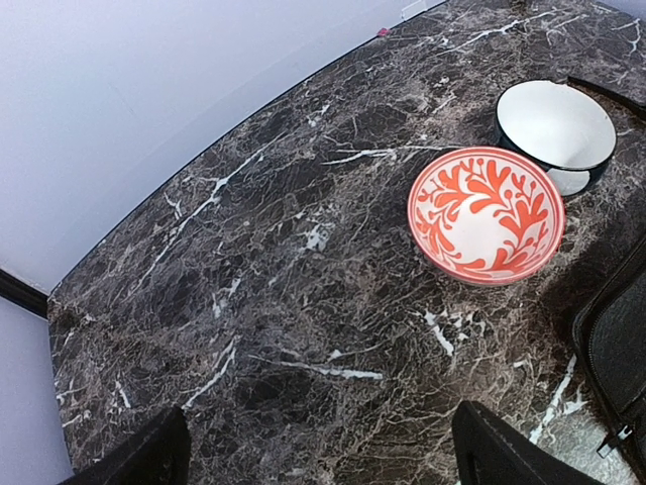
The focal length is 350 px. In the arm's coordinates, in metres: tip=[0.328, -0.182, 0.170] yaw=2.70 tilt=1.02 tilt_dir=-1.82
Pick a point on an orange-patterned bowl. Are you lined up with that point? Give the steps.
Orange-patterned bowl: at (488, 211)
Going straight down, the gripper lands at: (389, 433)
Error right in the image ≈ 0.102 m
Error up in the image ≈ 0.158 m
Image right, in the arm's axes = (cos(yaw), sin(yaw)) = (cos(2.70), sin(2.70)) = (-0.904, 0.427)
Image up, in the arm's axes = (-sin(yaw), cos(yaw)) = (-0.427, -0.904)
Move = error right * image right + error up * image up = 0.102 * (-0.904, 0.427) + 0.158 * (-0.427, -0.904) = (-0.160, -0.099) m
Goal = tip + move = (0.328, -0.182) + (-0.160, -0.099) = (0.168, -0.281) m
Length of the move = sqrt((-0.160)^2 + (-0.099)^2) = 0.188 m
Lined up (within 0.02 m)? 0.188 >= 0.02, so no
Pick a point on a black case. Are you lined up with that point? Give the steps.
Black case: at (609, 328)
Going straight down, the gripper lands at: (389, 433)
Error right in the image ≈ 0.160 m
Error up in the image ≈ 0.036 m
Image right, in the arm's axes = (cos(yaw), sin(yaw)) = (cos(2.70), sin(2.70)) = (-0.904, 0.427)
Image up, in the arm's axes = (-sin(yaw), cos(yaw)) = (-0.427, -0.904)
Move = error right * image right + error up * image up = 0.160 * (-0.904, 0.427) + 0.036 * (-0.427, -0.904) = (-0.160, 0.036) m
Goal = tip + move = (0.328, -0.182) + (-0.160, 0.036) = (0.168, -0.146) m
Length of the move = sqrt((-0.160)^2 + 0.036^2) = 0.164 m
Lined up (within 0.02 m)? 0.164 >= 0.02, so no
